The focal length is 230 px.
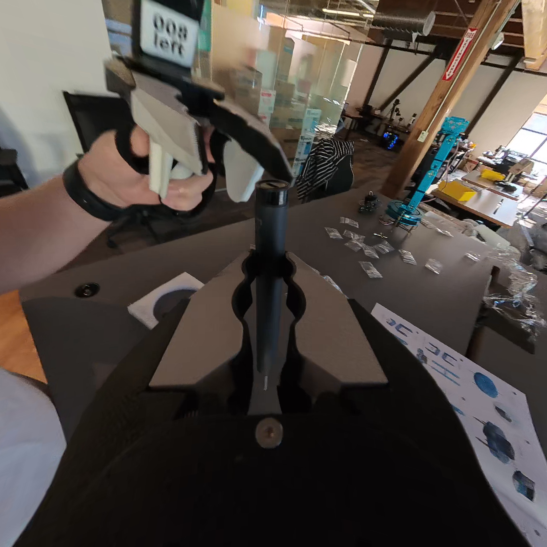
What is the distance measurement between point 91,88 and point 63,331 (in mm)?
2231

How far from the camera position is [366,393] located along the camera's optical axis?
2.44 inches

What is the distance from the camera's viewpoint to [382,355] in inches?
2.82

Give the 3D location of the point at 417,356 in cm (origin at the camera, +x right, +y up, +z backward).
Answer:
(26.1, -15.1, -41.5)

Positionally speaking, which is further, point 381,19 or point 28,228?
point 381,19

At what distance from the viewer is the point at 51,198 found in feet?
0.723

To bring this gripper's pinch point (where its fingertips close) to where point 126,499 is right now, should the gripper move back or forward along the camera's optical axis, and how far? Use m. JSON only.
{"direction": "back", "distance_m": 0.112}

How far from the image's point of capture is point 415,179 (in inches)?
149.87

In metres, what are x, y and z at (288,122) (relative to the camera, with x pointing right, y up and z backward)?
(0.211, 2.181, -3.305)

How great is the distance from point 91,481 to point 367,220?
2.922 feet

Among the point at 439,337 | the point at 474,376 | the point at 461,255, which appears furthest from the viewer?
the point at 461,255

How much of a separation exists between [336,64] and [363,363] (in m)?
4.547

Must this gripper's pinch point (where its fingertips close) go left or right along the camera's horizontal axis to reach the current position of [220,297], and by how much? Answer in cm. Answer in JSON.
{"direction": "left", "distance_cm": 2.0}

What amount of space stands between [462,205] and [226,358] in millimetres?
2996

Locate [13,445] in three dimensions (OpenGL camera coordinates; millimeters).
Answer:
(-211, -139, -186)

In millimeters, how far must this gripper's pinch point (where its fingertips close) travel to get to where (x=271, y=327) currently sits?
50

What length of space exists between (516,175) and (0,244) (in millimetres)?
5664

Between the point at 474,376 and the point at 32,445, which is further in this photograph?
the point at 474,376

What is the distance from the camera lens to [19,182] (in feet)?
4.896

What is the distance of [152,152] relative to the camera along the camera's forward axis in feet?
0.443

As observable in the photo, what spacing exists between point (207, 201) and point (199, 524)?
0.777 ft

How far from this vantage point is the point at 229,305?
91mm

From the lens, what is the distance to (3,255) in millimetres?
223

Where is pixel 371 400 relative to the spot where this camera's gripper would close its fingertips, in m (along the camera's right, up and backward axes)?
(0.027, -0.046, 0.093)

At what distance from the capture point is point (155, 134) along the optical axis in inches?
4.49

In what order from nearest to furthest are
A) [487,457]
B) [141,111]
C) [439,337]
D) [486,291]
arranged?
1. [141,111]
2. [487,457]
3. [439,337]
4. [486,291]

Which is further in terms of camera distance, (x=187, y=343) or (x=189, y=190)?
(x=189, y=190)
